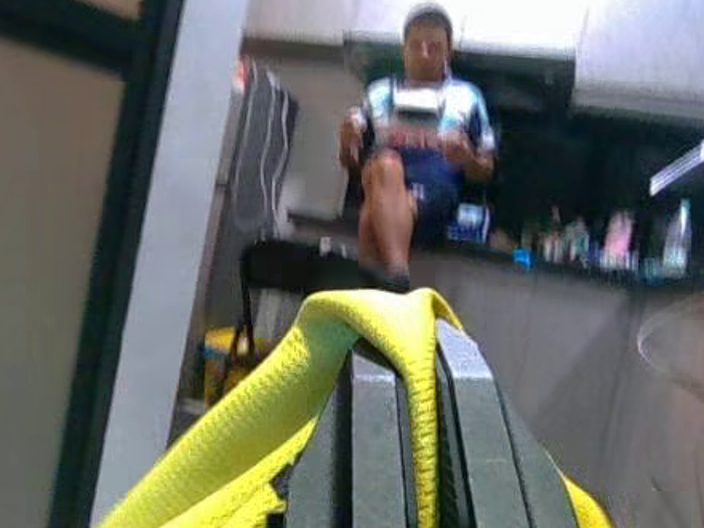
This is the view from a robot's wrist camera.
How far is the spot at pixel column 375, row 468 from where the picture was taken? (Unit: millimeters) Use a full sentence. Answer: In camera coordinates, the spot at pixel column 375, row 468 has a depth of 73 mm.
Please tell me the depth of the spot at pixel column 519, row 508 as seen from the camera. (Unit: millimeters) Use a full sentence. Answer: The estimated depth of the spot at pixel column 519, row 508 from the camera is 70 mm.
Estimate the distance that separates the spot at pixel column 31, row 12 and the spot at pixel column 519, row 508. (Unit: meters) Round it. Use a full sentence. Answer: A string stretched from the spot at pixel column 31, row 12 to the spot at pixel column 519, row 508 would measure 1.02 m.
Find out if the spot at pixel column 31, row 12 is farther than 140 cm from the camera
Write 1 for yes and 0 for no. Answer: 0
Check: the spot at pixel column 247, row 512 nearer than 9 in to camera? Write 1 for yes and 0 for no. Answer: 1
